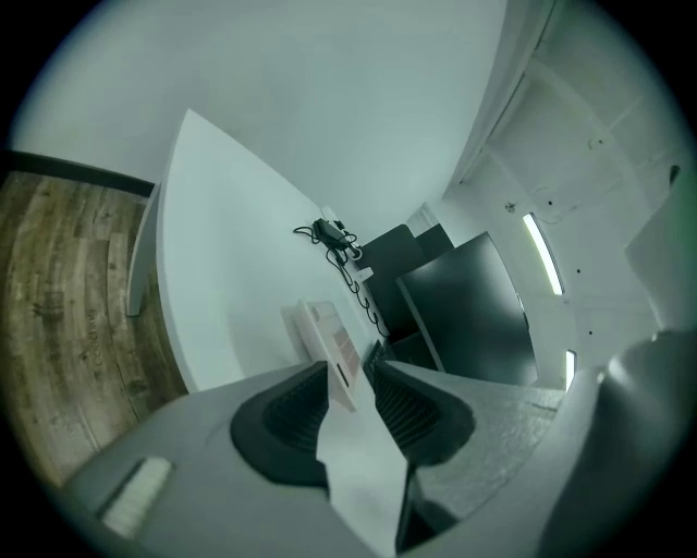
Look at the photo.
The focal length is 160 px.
Compare the surface at column 203, row 344 with the calculator seen at column 332, row 347: which one is closer to the camera?
Options: the surface at column 203, row 344 | the calculator seen at column 332, row 347
the surface at column 203, row 344
If you stretched a string from the surface at column 399, row 162 straight to the calculator seen at column 332, row 347, how long would it be?
Options: 1.650 m | 3.409 m | 7.044 m
1.650 m
Give me the range from the camera to the surface at column 414, row 171.
Options: 0.169 m | 0.723 m | 0.349 m | 1.498 m
1.498 m
From the camera, how far is the surface at column 399, row 162?
Options: 1.278 m | 0.627 m | 5.308 m | 2.604 m
1.278 m
Tell me the distance from the viewpoint to the surface at column 402, row 146.
Options: 1.097 m | 0.588 m
1.097 m
Please estimate how far the surface at column 404, row 356 lies from the surface at column 276, row 160.
Options: 1.150 m | 0.693 m | 1.907 m | 0.418 m
1.150 m
What's the range from the camera to the surface at column 404, row 356?
Options: 0.463 m | 0.264 m | 0.811 m | 0.151 m
0.463 m
